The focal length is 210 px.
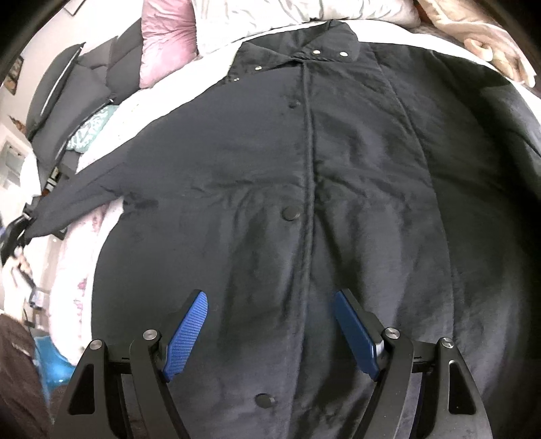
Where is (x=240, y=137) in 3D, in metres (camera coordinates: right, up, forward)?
(-0.035, 0.116, 0.226)

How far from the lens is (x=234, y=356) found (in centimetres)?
14.6

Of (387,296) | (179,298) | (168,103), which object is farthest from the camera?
(168,103)

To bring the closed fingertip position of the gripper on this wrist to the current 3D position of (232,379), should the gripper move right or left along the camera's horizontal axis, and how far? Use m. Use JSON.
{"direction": "left", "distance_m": 0.032}

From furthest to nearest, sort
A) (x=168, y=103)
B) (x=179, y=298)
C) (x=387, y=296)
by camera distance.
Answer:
(x=168, y=103), (x=179, y=298), (x=387, y=296)

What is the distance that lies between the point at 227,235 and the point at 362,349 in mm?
153

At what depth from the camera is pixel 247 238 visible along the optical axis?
0.186 meters

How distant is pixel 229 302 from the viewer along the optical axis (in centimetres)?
16.8

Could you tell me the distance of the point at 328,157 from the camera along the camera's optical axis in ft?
0.619

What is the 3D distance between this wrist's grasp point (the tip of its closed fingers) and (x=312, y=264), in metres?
0.048

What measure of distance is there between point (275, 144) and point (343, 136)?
0.241 ft

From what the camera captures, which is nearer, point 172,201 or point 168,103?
point 172,201

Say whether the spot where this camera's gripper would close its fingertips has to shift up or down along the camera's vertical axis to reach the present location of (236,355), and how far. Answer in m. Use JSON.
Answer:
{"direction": "down", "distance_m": 0.059}

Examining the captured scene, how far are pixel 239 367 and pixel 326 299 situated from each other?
8.8 centimetres

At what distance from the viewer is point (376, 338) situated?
0.070 m

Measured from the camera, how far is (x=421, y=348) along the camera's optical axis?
6.3cm

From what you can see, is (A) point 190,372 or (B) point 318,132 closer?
(A) point 190,372

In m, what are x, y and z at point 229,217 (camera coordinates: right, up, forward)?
(-0.039, 0.017, 0.201)

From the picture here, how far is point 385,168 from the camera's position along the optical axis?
0.168 m

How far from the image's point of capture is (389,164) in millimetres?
168

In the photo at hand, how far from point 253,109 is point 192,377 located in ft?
1.007

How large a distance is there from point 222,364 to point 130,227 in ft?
0.707

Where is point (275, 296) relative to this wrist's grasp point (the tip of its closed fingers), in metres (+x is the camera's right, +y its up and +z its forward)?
(0.003, -0.011, 0.028)

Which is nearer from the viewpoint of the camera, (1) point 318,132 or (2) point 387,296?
(2) point 387,296

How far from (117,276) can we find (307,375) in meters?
0.242

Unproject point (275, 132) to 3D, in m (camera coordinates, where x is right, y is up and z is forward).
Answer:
(0.006, 0.119, 0.219)

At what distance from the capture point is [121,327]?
0.592 ft
